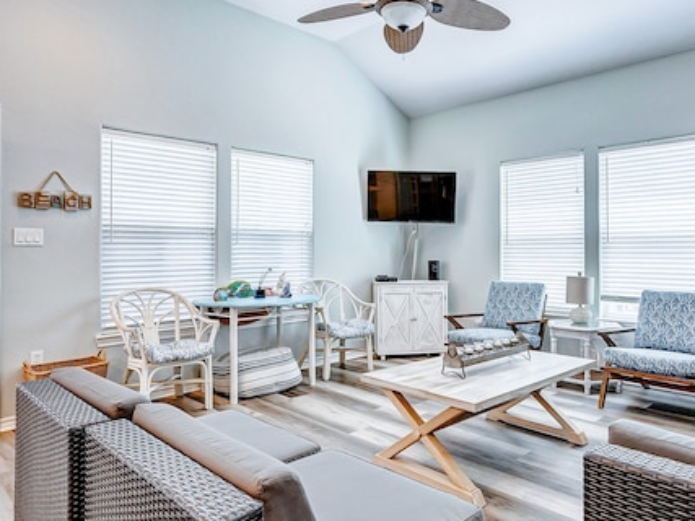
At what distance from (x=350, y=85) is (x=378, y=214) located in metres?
1.46

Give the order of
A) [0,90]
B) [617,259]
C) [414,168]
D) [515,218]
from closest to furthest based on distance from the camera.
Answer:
[0,90] < [617,259] < [515,218] < [414,168]

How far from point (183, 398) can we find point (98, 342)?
79 centimetres

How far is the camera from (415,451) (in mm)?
2926

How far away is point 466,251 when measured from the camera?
5.64 meters

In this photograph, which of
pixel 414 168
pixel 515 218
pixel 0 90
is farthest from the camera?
pixel 414 168

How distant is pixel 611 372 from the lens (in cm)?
350

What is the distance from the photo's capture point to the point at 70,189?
3.88m

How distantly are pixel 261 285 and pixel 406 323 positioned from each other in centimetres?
158

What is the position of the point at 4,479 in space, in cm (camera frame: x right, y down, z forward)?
(-178, 115, 281)

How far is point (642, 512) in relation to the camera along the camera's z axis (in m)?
1.03

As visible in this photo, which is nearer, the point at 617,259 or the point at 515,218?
the point at 617,259

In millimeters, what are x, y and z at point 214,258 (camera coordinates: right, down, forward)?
(-1174, -18, 4642)

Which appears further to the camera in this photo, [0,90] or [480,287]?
[480,287]

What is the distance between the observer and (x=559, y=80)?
4708mm

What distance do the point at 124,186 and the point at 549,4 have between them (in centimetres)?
371

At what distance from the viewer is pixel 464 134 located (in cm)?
564

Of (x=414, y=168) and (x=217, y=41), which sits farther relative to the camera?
(x=414, y=168)

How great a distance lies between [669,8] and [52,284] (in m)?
4.98

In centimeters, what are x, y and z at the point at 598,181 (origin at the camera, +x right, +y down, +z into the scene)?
(237, -75, 443)

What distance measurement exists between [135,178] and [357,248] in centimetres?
237

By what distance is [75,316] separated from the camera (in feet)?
12.8

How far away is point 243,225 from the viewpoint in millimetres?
4862
